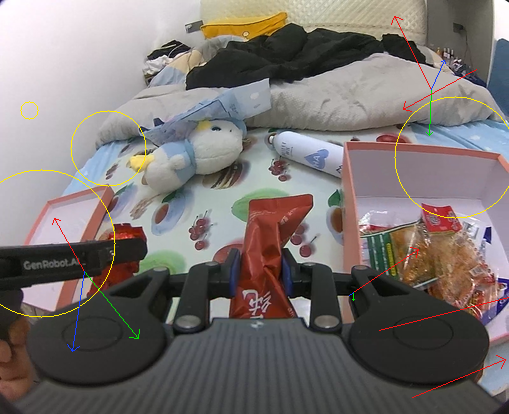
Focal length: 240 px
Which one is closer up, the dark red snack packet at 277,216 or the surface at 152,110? For the dark red snack packet at 277,216 versus the surface at 152,110, closer to the camera is the dark red snack packet at 277,216.
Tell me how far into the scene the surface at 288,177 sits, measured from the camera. The estimated depth of the surface at 288,177 from the camera is 478 mm.
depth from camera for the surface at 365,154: The camera sees the surface at 365,154 at a depth of 342 mm.
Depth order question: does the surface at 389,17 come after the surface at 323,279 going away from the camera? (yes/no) Yes.
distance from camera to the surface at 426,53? The photo places the surface at 426,53 at a depth of 1008 mm.
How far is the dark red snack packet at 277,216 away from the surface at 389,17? Taking depth into account, the dark red snack packet at 277,216 and the surface at 389,17 are 1989 mm apart.
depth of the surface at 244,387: In camera coordinates, the surface at 244,387 has a depth of 35 mm.
